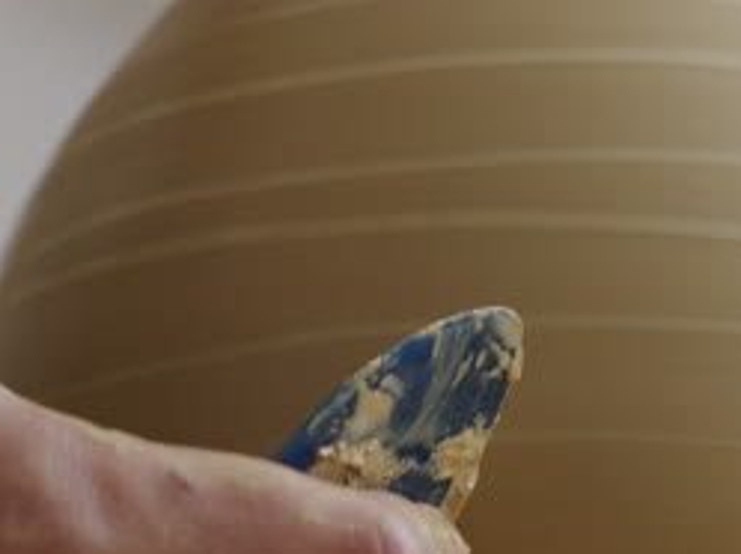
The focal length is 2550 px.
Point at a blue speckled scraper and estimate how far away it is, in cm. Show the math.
Position in the image: (418, 412)
Opposite edges: (325, 478), (522, 338)
Size in pixels = sqrt((522 - 325)^2 + (478 - 338)^2) = 242 px
Real size: about 4.0 cm
Depth = focal length * real size / size in pixels = 2550 * 4.0 / 242 = 42.1 cm
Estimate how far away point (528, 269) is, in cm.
52.0
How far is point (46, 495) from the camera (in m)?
0.377
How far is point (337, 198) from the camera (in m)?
0.536
